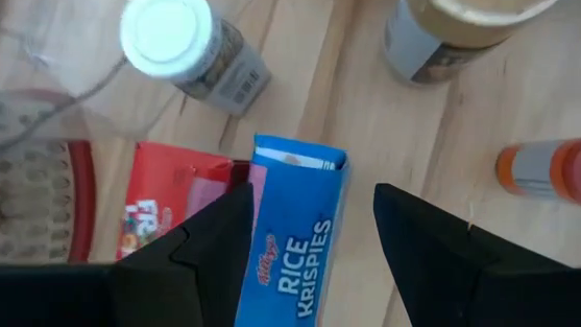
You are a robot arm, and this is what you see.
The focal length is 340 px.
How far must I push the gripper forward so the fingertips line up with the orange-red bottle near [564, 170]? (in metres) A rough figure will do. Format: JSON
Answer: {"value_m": 0.05}
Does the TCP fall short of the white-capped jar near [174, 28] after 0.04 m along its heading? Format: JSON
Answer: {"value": true}
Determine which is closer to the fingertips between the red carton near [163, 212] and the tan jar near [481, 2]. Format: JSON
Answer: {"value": "red carton"}
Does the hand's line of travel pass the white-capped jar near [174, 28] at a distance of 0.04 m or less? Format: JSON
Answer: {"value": false}
